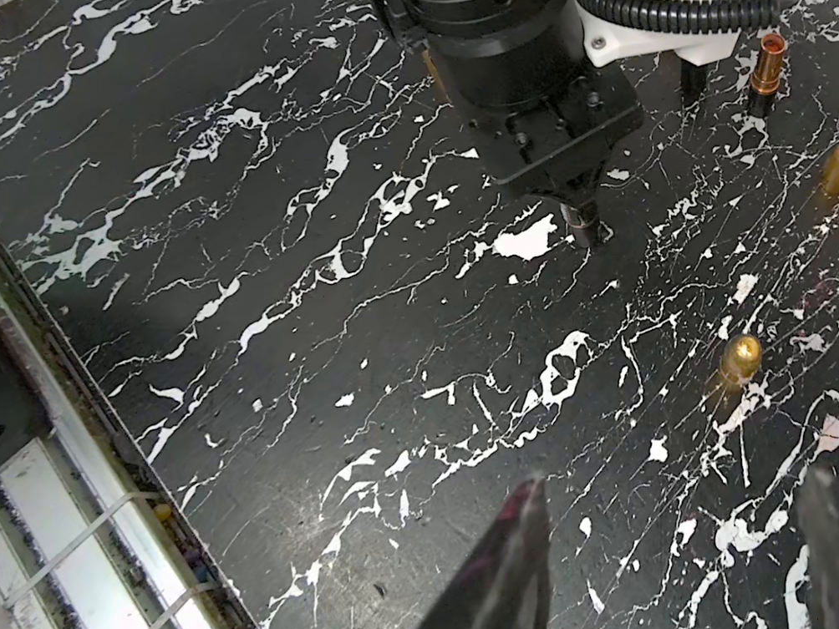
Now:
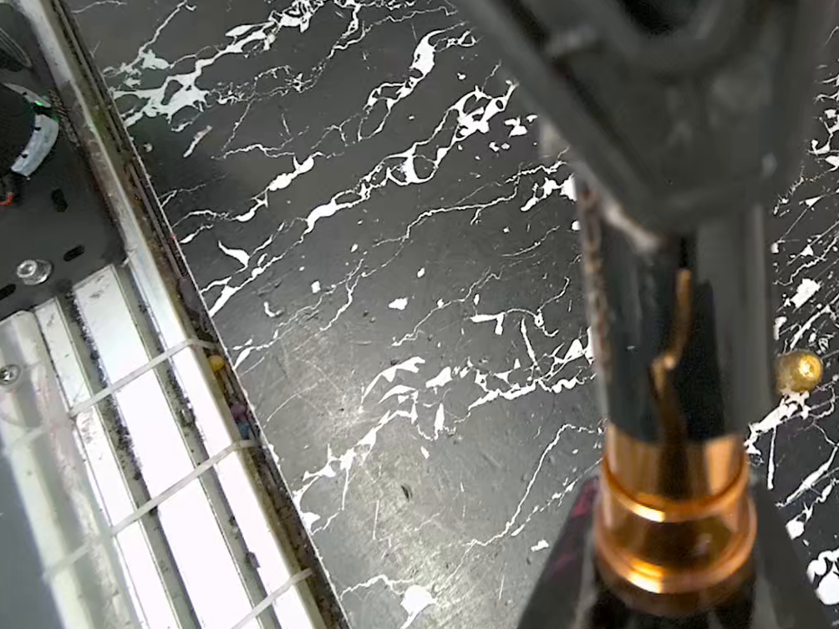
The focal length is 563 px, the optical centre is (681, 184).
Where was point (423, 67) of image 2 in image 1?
[338, 166]
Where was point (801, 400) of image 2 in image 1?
[761, 390]
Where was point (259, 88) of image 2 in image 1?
[174, 225]
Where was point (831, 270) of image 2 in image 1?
[766, 260]
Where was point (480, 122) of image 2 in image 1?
[403, 204]
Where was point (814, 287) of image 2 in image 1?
[752, 280]
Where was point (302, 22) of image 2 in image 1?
[211, 152]
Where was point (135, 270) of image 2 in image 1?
[64, 437]
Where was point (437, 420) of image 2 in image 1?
[402, 507]
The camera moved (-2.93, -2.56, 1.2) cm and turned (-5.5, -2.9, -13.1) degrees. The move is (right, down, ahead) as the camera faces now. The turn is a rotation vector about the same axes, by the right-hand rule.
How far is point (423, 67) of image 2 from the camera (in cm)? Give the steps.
In image 1: (338, 166)
Lens distortion: small
Without the rotation = (338, 166) rotated by (5.5, 2.9, 13.1) degrees = (390, 40)
Disparity in x = 390 - 423 = -33 px
Pixels from centre = 390 - 681 = -291 px
Depth = (focal length * move right - pixels from centre * move ahead) / disparity = (563 * (-2.93) - (-291) * 1.2) / (-33) = (-1649.59 - (-349.2)) / (-33) = -1300.39 / (-33) = 39.4 cm
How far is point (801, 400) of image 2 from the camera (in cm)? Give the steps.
In image 1: (761, 390)
Lens distortion: small, but non-square pixels can throw off triangulation
Depth: about 32.6 cm
